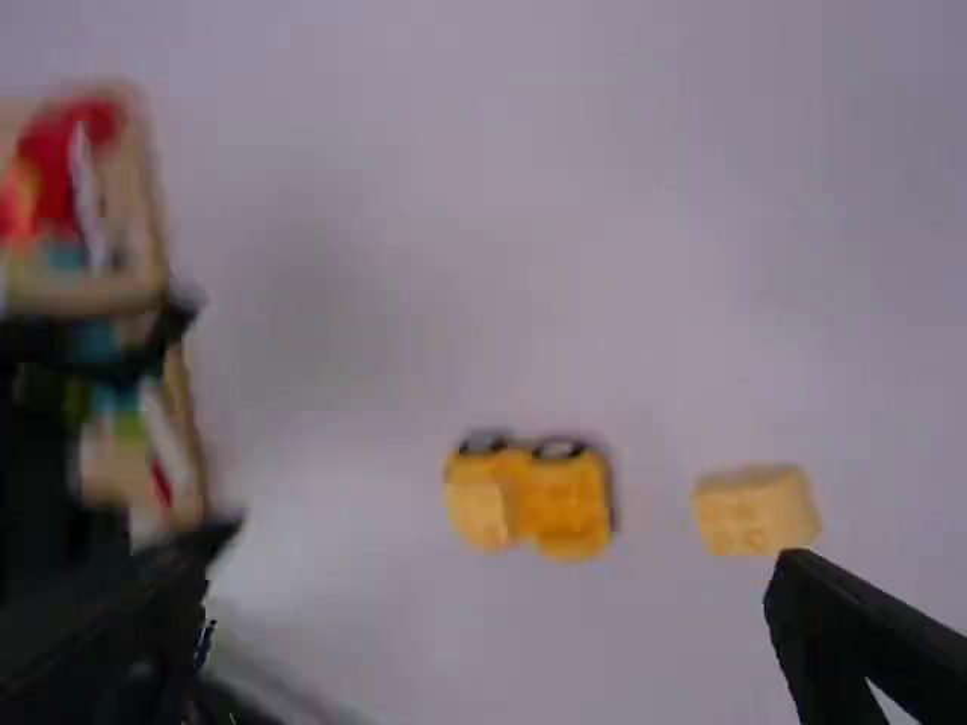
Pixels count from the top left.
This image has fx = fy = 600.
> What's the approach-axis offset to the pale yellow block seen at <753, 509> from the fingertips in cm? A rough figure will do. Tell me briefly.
14 centimeters from the fingertips.
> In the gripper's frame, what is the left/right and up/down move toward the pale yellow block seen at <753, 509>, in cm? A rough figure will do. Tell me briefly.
Move 12 centimeters to the right and 10 centimeters down.
